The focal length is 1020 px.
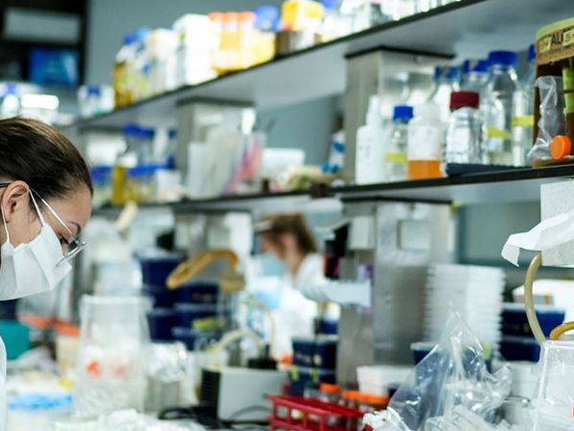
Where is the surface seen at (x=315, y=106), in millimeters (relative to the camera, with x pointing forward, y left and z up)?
(7646, -215, 804)

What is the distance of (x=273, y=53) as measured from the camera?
3379mm

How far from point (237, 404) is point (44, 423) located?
0.55 m

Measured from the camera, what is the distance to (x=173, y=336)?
3975 mm

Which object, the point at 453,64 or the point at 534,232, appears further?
the point at 453,64

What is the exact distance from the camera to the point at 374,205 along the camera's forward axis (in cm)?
269

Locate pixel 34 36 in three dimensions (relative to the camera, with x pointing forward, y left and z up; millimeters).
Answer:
(6853, 1607, 1143)

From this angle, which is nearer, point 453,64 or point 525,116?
point 525,116

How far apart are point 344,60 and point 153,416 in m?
1.19

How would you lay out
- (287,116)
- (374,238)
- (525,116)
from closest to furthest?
(525,116) < (374,238) < (287,116)

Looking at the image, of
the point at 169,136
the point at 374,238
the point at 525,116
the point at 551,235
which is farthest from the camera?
the point at 169,136

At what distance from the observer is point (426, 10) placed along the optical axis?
7.56 feet

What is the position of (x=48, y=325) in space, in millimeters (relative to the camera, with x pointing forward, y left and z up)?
(4989, 1123, -524)

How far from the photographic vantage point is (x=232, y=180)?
3.50 metres

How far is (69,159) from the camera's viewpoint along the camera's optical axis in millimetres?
1949

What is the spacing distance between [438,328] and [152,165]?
5.83 ft

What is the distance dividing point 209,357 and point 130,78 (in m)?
1.43

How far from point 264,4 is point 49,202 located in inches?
225

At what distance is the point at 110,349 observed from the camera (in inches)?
123

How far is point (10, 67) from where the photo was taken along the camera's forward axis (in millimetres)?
6888

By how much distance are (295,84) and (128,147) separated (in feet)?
4.77

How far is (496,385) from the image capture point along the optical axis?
7.12 ft
